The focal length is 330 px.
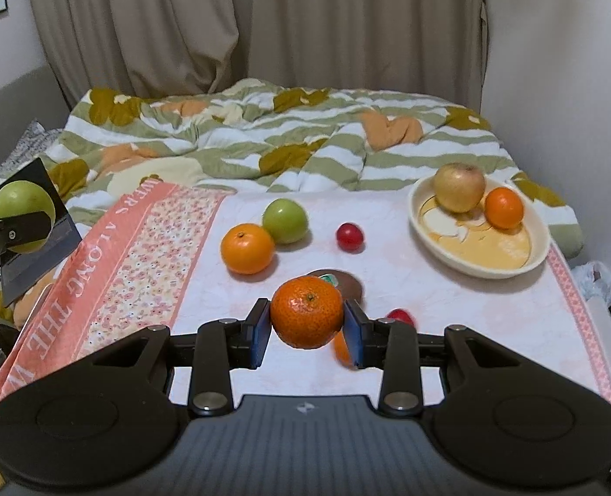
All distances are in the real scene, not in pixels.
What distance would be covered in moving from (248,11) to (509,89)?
3.673 ft

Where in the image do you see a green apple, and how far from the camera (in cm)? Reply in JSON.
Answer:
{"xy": [286, 221], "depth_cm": 37.0}

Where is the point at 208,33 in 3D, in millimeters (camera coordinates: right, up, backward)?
(-405, 882, -1098)

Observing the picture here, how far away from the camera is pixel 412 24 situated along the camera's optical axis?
3.735 feet

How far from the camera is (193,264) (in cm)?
38.1

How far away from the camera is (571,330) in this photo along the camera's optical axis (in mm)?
272

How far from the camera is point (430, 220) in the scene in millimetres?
408

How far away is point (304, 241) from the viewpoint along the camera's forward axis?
39.9cm

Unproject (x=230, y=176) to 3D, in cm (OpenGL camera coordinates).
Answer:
(-19.7, 18.8, -83.3)

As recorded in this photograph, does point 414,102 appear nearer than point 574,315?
No

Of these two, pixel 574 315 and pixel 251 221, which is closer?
pixel 574 315

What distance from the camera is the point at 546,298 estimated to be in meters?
0.309

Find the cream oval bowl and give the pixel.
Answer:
(479,262)

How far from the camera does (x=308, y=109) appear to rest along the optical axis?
1121mm

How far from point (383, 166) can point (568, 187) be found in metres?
0.603

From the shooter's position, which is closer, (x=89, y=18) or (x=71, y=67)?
(x=89, y=18)

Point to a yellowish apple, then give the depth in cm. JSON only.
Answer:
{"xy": [458, 188], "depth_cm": 37.8}

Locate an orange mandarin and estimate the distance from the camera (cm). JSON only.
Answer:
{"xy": [248, 248], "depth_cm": 34.0}

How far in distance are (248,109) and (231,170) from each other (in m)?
0.398

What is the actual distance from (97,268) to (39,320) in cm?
11.7

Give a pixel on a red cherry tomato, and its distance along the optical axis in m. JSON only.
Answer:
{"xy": [349, 236], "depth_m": 0.374}

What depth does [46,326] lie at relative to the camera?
28.3 cm
